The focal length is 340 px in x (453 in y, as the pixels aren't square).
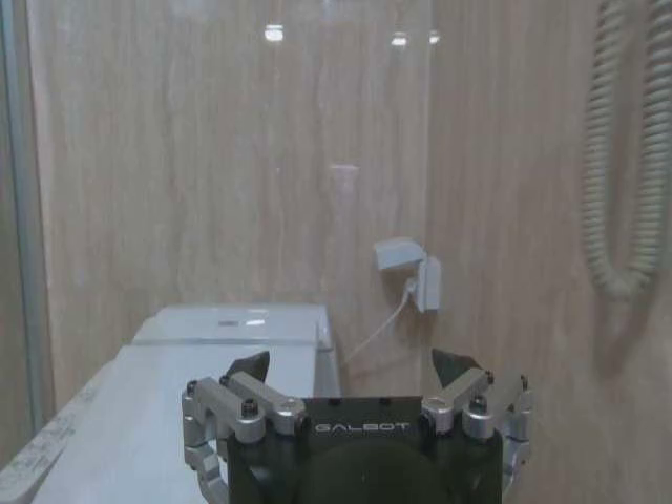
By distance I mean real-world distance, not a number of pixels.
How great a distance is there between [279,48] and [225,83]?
0.530 ft

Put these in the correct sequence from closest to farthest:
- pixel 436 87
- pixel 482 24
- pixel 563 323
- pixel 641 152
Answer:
pixel 641 152 → pixel 563 323 → pixel 482 24 → pixel 436 87

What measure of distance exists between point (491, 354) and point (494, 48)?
38.0 centimetres

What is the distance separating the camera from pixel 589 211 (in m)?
0.29

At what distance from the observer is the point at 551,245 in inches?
15.84

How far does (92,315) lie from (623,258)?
3.718ft

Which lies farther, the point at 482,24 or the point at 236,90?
the point at 236,90

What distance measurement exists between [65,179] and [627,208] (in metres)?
1.18

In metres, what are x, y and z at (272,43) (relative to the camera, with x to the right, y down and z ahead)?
(-0.176, -0.428, 0.891)

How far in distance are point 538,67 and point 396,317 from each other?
2.018 feet

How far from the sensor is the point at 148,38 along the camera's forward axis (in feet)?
2.89

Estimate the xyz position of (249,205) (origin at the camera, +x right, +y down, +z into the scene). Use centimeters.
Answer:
(-24.7, -11.1, 93.4)

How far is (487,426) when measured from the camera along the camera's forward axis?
0.394 ft

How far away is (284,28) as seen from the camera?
0.89 metres

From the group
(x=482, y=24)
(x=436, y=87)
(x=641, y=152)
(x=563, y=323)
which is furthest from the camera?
(x=436, y=87)

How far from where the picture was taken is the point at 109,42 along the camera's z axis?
34.68 inches

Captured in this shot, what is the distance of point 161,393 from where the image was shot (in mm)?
580

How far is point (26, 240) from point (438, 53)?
1.14 metres

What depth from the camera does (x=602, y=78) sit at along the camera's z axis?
0.28m

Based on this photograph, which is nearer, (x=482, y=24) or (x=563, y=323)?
(x=563, y=323)

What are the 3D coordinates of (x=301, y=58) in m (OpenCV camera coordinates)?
(-0.099, -0.402, 0.899)

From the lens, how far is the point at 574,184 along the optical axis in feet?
1.20

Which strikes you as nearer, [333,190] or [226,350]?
[226,350]
